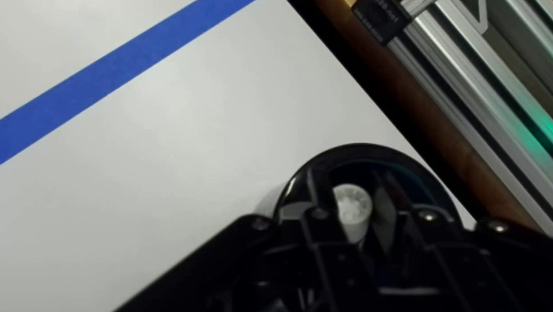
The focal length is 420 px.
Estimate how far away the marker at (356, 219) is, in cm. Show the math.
Physical span ≈ 2.4 cm
Edge pixels: (349, 183), (361, 239)
Span in pixels = √((361 - 349)² + (239 - 183)²) = 57 px
Depth = focal length × physical span / span in pixels = 420 × 2.4 / 57 = 17.7 cm
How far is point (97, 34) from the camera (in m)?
0.28
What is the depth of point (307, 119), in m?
0.30
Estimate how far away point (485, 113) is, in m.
0.28
